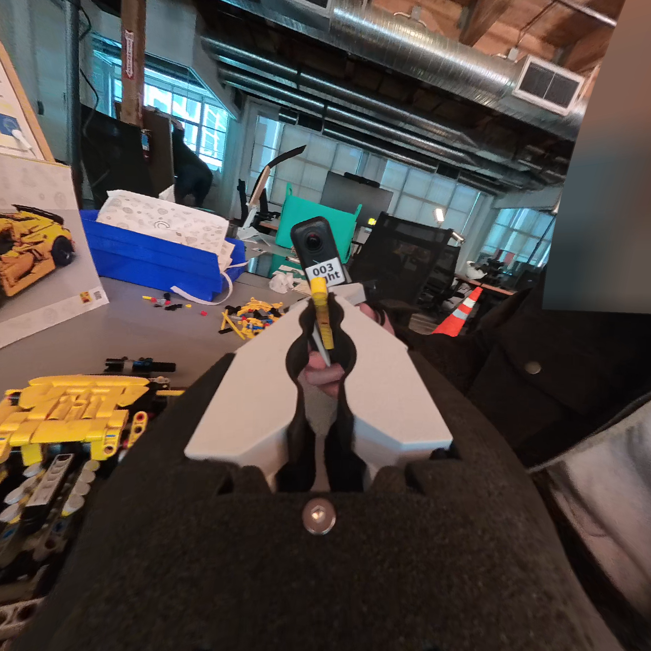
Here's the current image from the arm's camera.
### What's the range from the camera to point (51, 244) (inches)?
about 14in

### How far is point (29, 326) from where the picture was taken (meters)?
about 0.32m

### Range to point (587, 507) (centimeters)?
about 30cm

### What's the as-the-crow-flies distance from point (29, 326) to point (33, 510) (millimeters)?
about 288mm

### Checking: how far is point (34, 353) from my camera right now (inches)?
about 12in

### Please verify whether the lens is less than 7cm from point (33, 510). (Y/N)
N

